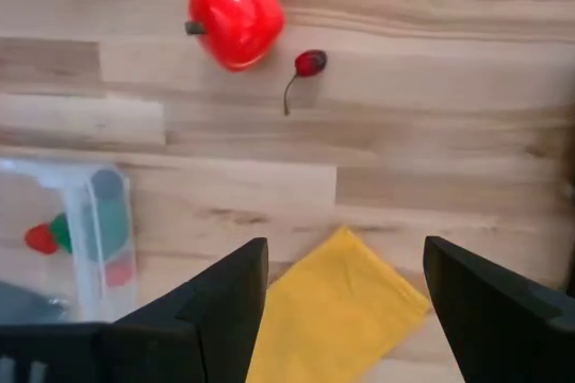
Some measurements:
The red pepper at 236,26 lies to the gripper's left.
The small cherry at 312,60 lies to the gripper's left.
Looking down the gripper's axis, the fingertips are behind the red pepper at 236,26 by 6 inches.
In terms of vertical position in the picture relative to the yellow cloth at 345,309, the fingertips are further up.
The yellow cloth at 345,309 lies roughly 8 inches from the fingertips.
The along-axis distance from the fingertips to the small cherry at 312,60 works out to 7 inches.
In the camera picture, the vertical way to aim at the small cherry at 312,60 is up.
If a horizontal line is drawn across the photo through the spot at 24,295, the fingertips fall above it.
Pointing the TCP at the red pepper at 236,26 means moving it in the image up.
